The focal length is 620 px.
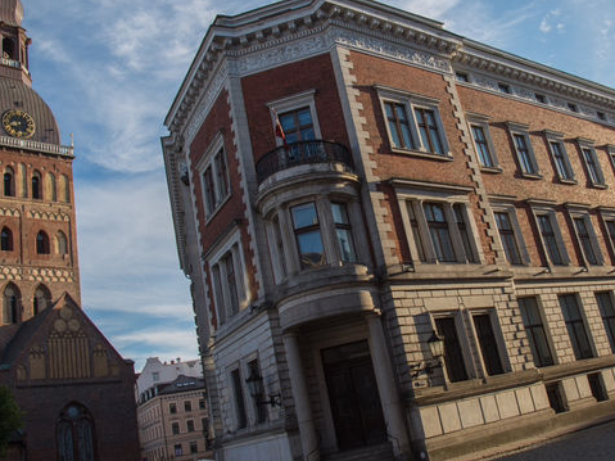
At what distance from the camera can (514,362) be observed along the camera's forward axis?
21703mm

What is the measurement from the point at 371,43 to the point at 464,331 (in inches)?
447

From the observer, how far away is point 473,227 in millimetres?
22900

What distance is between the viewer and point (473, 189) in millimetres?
23868

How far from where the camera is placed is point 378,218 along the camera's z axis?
20415mm

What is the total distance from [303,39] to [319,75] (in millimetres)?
1637

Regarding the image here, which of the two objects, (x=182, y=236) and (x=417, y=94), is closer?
(x=417, y=94)

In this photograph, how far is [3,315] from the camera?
51.5 m

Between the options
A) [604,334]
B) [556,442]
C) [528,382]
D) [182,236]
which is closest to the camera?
[556,442]

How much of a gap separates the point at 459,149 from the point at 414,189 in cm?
389

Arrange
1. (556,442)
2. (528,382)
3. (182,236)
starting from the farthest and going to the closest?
1. (182,236)
2. (528,382)
3. (556,442)

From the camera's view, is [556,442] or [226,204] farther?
[226,204]

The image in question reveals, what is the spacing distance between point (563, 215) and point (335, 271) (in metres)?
14.5

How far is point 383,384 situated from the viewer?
1879 cm

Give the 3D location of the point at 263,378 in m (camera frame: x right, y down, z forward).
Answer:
(-1.45, 4.92, 20.91)

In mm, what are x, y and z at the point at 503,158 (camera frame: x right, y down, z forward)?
(8886, -3252, 27414)

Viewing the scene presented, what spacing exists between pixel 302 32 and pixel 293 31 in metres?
0.34

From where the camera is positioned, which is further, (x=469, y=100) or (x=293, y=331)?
(x=469, y=100)

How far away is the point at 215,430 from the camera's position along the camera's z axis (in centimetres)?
2862

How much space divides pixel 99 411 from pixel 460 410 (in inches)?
1370

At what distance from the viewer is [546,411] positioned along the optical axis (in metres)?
21.7

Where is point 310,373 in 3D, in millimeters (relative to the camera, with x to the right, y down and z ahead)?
(96, 4601, 20182)

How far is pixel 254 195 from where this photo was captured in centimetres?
2152
